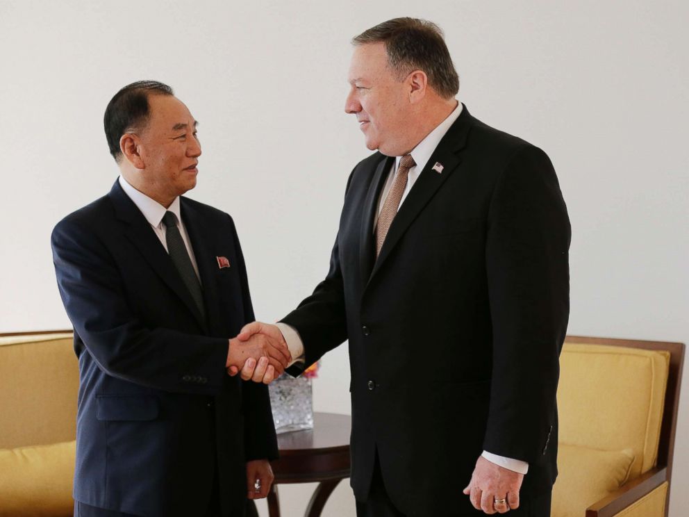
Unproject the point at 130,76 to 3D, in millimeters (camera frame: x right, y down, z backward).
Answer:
(-1086, -923, -4293)

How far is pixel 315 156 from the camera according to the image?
153 inches

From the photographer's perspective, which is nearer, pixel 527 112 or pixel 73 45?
pixel 527 112

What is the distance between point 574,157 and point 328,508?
1986 millimetres

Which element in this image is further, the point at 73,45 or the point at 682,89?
the point at 73,45

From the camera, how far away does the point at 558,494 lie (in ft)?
8.82

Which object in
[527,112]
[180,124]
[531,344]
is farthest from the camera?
[527,112]

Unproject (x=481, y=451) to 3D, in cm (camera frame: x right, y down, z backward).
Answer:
(30, 42, -185)

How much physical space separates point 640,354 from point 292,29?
2.16m

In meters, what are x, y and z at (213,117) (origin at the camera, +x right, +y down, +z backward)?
(-0.64, -0.69, -4.13)

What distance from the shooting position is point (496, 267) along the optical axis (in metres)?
1.75

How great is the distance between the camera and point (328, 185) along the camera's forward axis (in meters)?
3.87

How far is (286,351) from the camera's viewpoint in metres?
2.29

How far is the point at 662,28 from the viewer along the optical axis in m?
2.96

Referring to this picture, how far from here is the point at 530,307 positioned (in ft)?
5.64

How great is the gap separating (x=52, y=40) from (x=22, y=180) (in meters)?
0.75

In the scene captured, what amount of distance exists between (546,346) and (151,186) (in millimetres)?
1065

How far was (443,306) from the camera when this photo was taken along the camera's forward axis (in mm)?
1831

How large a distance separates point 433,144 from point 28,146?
3.16 meters

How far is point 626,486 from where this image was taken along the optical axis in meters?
2.56

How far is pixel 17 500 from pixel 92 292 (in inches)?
50.3

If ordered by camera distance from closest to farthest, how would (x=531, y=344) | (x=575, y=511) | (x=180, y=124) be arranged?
(x=531, y=344)
(x=180, y=124)
(x=575, y=511)
